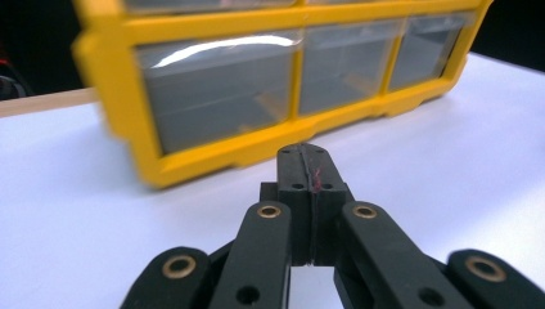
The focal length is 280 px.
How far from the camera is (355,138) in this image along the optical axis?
0.287 meters

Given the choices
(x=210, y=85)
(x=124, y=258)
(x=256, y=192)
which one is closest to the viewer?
(x=124, y=258)

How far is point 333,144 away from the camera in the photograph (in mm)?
276

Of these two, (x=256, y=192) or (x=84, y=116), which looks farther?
(x=84, y=116)

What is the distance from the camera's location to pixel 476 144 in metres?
0.287

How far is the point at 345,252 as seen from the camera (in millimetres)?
74

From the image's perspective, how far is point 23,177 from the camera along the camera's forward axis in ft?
0.729

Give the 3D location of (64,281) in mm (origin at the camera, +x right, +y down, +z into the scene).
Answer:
(-117, 71, 156)

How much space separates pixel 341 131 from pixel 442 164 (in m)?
0.099

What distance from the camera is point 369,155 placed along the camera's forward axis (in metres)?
0.264

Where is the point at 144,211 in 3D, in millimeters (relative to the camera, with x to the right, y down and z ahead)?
(-91, 41, 198)

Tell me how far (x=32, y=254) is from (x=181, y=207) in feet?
0.293

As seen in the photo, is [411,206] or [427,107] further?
[427,107]

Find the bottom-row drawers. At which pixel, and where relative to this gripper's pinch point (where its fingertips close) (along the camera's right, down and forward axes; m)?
(219, 90), offset (-0.048, -0.054, 0.089)

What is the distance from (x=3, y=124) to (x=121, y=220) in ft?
0.684

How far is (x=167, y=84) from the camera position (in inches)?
7.03

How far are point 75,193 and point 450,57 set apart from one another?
0.430 m

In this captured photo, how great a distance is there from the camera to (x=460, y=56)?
0.343 metres
